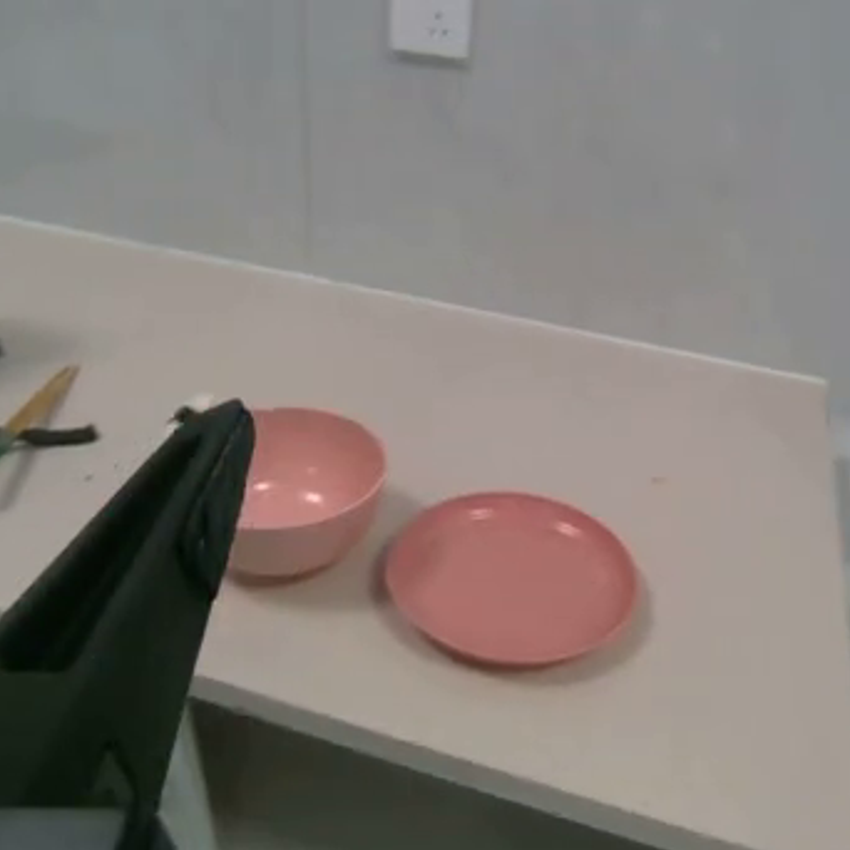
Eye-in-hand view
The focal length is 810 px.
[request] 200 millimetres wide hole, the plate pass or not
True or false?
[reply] True
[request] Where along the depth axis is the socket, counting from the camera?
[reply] About 810 millimetres
